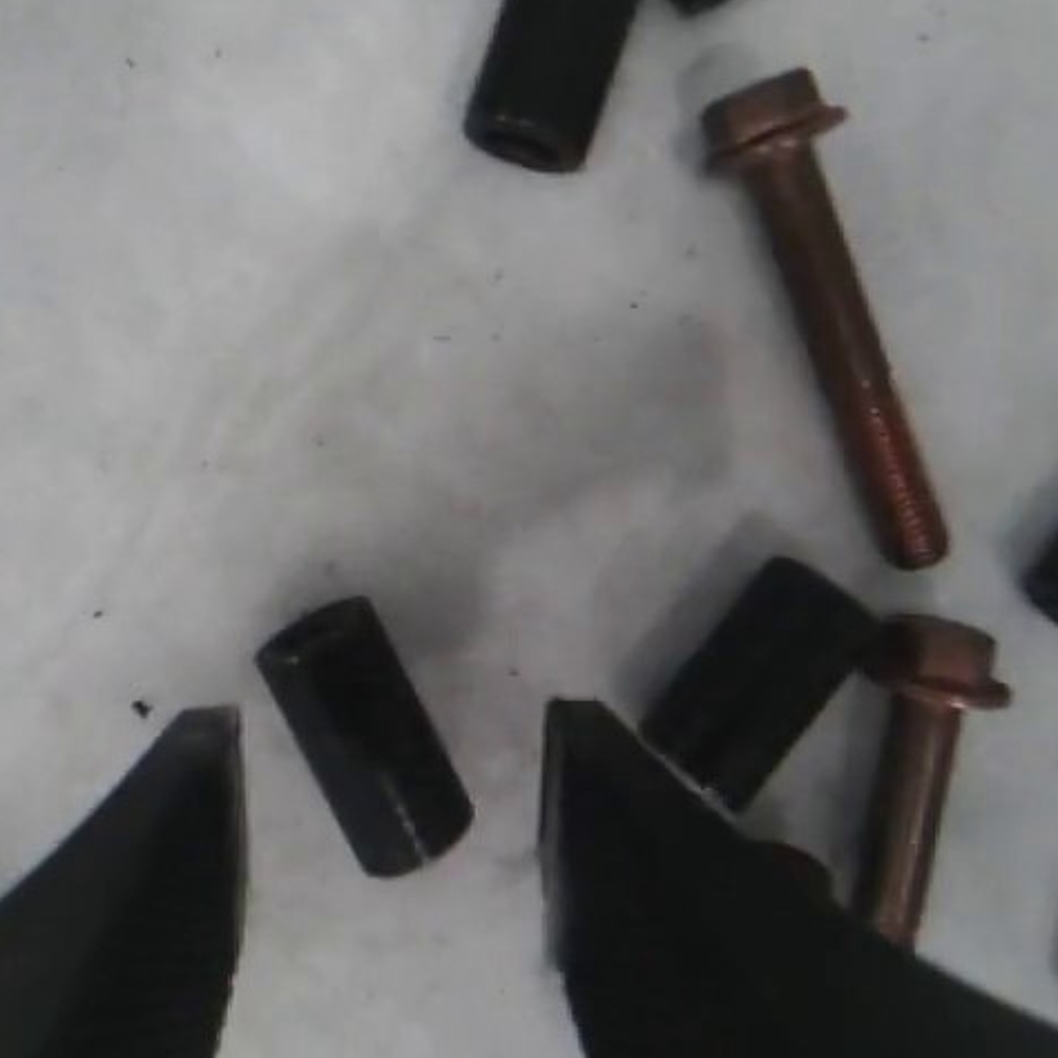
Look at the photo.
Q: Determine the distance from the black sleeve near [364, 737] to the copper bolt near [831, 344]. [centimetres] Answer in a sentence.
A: The 3D distance between the black sleeve near [364, 737] and the copper bolt near [831, 344] comes to 8 centimetres.
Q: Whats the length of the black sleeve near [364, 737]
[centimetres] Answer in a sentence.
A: The object referred to as the black sleeve near [364, 737] is roughly 3 centimetres long.
